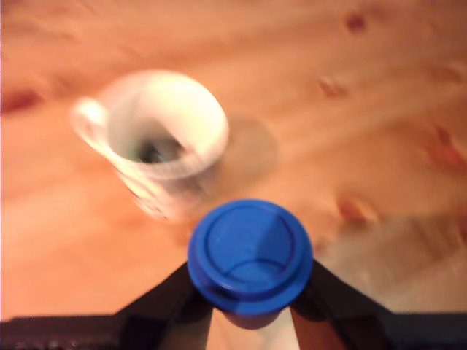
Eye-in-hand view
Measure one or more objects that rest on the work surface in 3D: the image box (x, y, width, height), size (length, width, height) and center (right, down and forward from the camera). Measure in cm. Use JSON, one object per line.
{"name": "white mug", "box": [71, 71, 157, 150], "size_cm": [16.4, 8.3, 8.1], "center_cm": [-8.5, -3.0, 25.9]}

